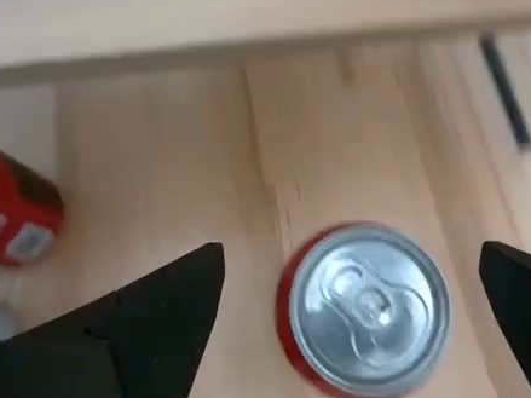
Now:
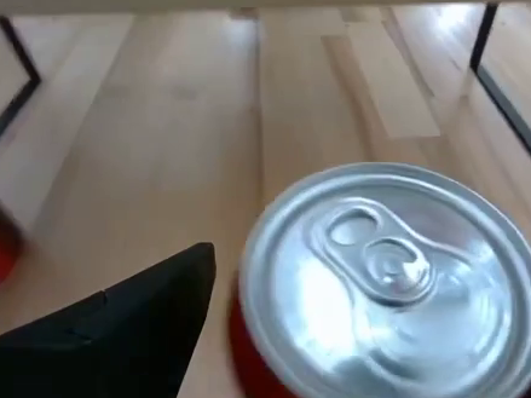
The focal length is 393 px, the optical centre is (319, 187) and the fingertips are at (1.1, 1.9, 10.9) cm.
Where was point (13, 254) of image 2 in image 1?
[58, 209]
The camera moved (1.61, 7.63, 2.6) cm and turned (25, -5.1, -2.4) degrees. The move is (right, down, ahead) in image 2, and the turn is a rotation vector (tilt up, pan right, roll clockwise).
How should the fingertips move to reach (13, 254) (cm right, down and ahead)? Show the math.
Match in image 1: (58, 209)
Lens distortion: small
Corrected for the turn = (58, 209) rotated by (-25, 5.1, 2.4) degrees = (74, 379)
Parallax in y = 379 - 254 = 125 px
Pixels from centre = 379 - 187 = 192 px
Depth = (focal length * move down - pixels from centre * move ahead) / parallax = (393 * 7.63 - 192 * 2.6) / 125 = (2998.59 - 499.2) / 125 = 2499.39 / 125 = 20.0 cm
Right of the camera: about -15.8 cm
Down from the camera: about 3.5 cm
From the fingertips = (right, down, depth) - fingertips = (-15.8, 3.5, 20.0) - (1.1, 1.9, 10.9) = (-16.9, 1.6, 9.1) cm
Is that point where the fingertips would close? no
